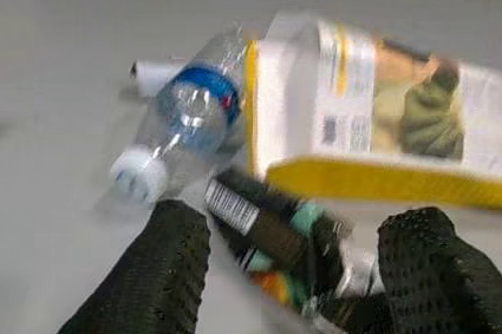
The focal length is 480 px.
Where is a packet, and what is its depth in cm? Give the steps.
Pixel: (359, 117)
Edges: (404, 200), (415, 51)
Apparent span = √((415 − 404)² + (200 − 51)²) = 149 px
Real span ≈ 8.5 cm
Depth = focal length × real span ÷ apparent span = 480 × 8.5 ÷ 149 = 27.4 cm
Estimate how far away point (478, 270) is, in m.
0.073
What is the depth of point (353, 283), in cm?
18.6
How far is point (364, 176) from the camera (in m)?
0.263
